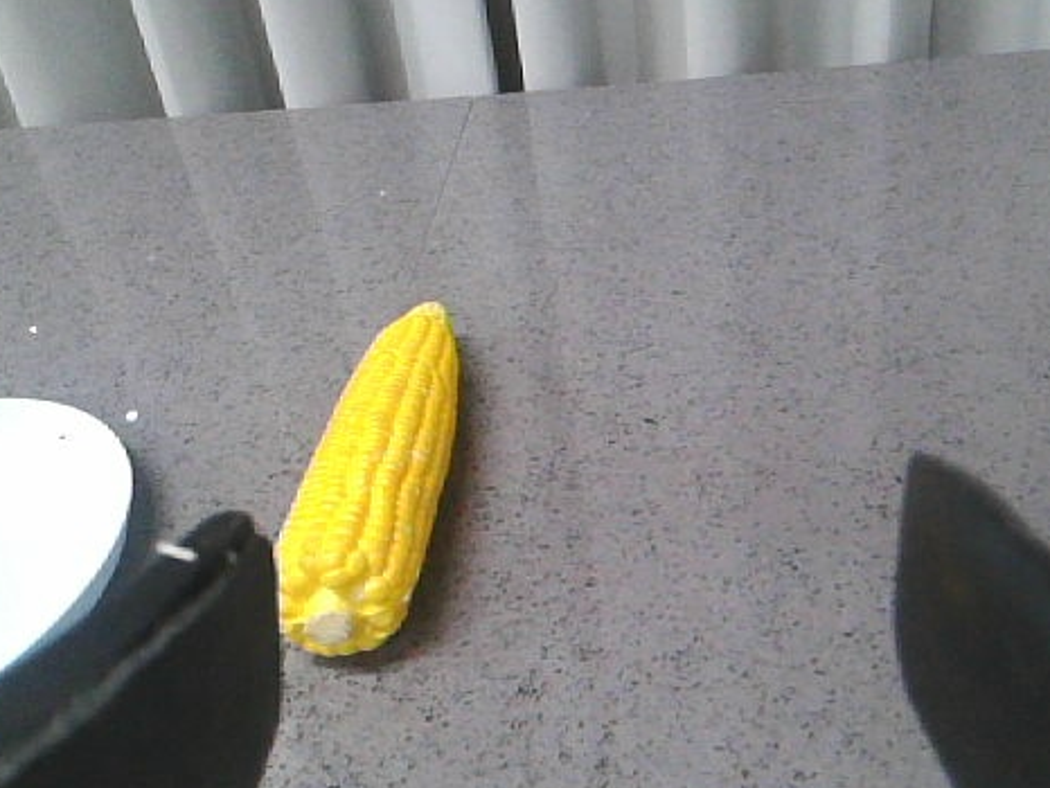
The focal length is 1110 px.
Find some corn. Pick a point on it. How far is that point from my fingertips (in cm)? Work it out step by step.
Where the fingertips would meet: pixel (600, 584), depth ~ 11.7 cm
Corn: pixel (350, 548), depth ~ 35.0 cm
Forward = object depth - fingertip depth = 35.0 - 11.7 = 23.3 cm
Right of the fingertips ~ -7.3 cm
Down from the fingertips ~ 5.3 cm
Straight-line distance = sqrt(forward**2 + right**2 + down**2) = sqrt(23.3**2 + (-7.3)**2 + 5.3**2) = 25.0 cm
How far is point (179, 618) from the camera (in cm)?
9.1
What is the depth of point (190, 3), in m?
0.764
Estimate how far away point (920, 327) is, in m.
0.492
